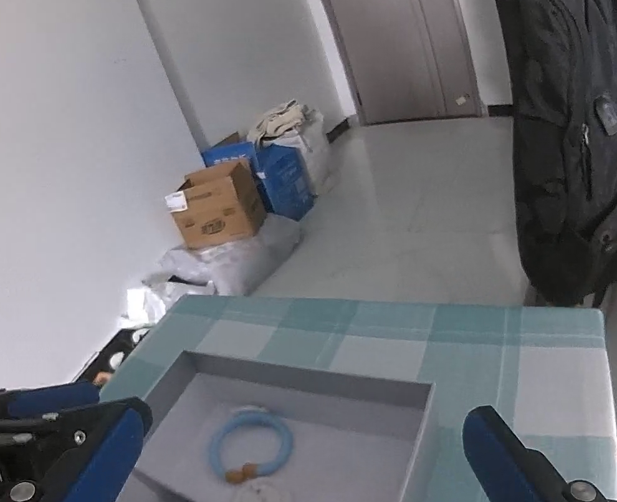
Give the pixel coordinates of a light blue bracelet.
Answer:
[252,449]

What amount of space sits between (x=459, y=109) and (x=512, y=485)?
253.2 centimetres

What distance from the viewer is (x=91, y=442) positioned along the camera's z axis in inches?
2.97

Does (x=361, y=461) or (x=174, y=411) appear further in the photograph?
(x=174, y=411)

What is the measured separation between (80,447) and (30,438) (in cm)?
4.0

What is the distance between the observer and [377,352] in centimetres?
29.3

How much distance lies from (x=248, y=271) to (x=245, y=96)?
95.4 centimetres

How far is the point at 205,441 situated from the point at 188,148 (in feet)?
4.255

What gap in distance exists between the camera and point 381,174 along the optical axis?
1744mm

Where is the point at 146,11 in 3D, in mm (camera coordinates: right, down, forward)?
(-603, -936, 1168)

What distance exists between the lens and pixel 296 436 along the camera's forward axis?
240mm

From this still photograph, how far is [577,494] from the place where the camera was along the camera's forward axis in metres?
0.054

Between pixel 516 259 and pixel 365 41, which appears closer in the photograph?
pixel 516 259

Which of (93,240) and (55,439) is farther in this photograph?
(93,240)

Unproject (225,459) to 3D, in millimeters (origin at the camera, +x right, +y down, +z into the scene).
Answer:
(-59, 145, 237)

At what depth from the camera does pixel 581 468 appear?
152mm

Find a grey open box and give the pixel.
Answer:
[315, 369]

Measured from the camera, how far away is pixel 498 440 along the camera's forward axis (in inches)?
3.07

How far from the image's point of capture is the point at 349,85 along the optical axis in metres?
2.446
